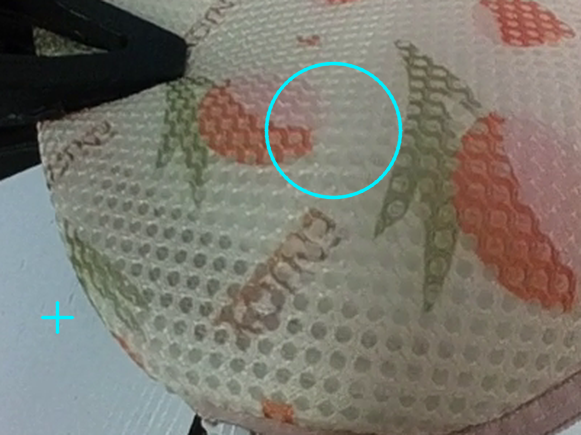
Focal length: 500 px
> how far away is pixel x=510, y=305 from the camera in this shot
7 cm
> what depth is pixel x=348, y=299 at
7 cm
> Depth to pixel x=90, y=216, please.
9 cm
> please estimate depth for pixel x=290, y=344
7 cm
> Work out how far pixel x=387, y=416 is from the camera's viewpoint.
7 cm
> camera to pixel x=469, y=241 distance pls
7 cm
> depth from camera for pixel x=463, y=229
7 cm
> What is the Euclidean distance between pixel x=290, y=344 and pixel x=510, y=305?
3 cm
